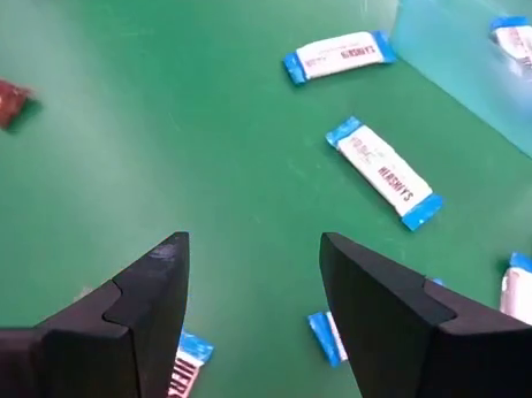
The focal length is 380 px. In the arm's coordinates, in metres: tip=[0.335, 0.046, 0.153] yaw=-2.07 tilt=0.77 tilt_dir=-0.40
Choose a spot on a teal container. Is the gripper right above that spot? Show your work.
Teal container: pixel (446, 13)
Where the gripper would land: (266, 310)
Gap right in the picture ≈ 0.136 m
Gap up in the picture ≈ 0.197 m
Picture right, in the arm's axes = (cos(yaw), sin(yaw)) = (cos(-2.07), sin(-2.07)) = (-0.479, -0.878)
Picture up, in the arm's axes = (-sin(yaw), cos(yaw)) = (0.878, -0.479)
Move = gap right × picture right + gap up × picture up = 0.136 × (-0.479, -0.878) + 0.197 × (0.878, -0.479) = (0.108, -0.214) m
New position = tip + move = (0.335, 0.046) + (0.108, -0.214) = (0.443, -0.168) m
Distance to move = √(0.108² + (-0.214)²) = 0.240 m
Lined up (within 0.02 m)? 0.240 ≥ 0.02, so no
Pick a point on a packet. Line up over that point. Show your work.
Packet: pixel (336, 54)
Where the gripper would land: (266, 310)
Gap right in the picture ≈ 0.069 m
Gap up in the picture ≈ 0.212 m
Picture right, in the arm's axes = (cos(yaw), sin(yaw)) = (cos(-2.07), sin(-2.07)) = (-0.479, -0.878)
Picture up, in the arm's axes = (-sin(yaw), cos(yaw)) = (0.878, -0.479)
Move = gap right × picture right + gap up × picture up = 0.069 × (-0.479, -0.878) + 0.212 × (0.878, -0.479) = (0.153, -0.162) m
New position = tip + move = (0.335, 0.046) + (0.153, -0.162) = (0.488, -0.116) m
Distance to move = √(0.153² + (-0.162)²) = 0.223 m
Already lined up (within 0.02 m)? 0.223 ≥ 0.02, so no
